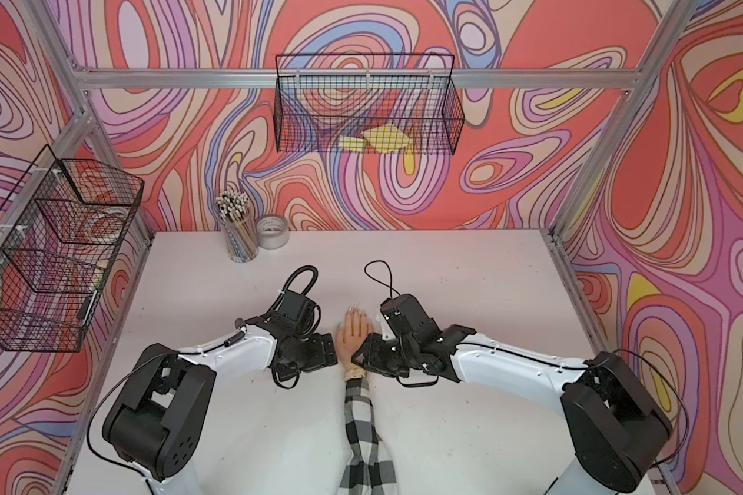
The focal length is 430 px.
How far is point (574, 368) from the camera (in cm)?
50.7
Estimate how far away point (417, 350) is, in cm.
68.9
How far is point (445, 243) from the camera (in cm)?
120.6
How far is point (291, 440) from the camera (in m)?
0.87
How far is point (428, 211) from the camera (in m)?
1.22
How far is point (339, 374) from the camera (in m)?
0.95
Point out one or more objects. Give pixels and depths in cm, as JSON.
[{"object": "cup of pencils", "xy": [240, 231], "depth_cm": 108.5}]
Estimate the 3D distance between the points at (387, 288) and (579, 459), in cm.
41.8
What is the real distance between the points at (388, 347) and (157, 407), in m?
0.41
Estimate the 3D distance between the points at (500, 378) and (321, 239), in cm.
75.2
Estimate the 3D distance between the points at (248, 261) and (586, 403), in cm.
87.7
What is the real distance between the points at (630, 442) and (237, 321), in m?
0.54
